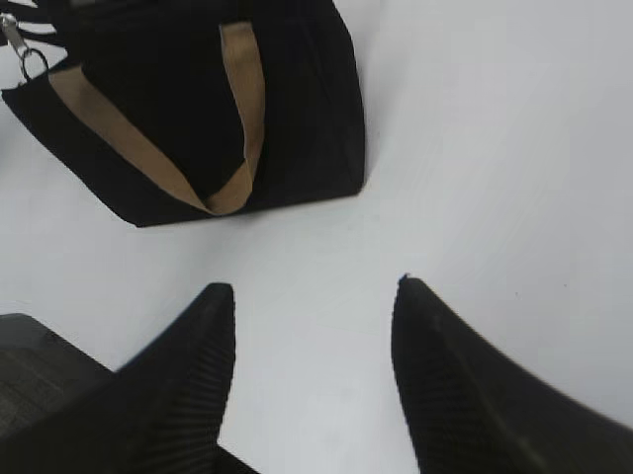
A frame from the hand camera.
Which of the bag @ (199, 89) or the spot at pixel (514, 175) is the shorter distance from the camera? the bag @ (199, 89)
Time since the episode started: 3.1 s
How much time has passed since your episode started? 3.1 s
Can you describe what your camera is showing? A black bag with tan straps and a metal clasp lies on a white surface, with the dark fingers of your gripper in the foreground.
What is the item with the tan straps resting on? a plain white surface
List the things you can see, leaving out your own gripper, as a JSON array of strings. ["black bag with tan straps", "metal clasp", "white surface"]
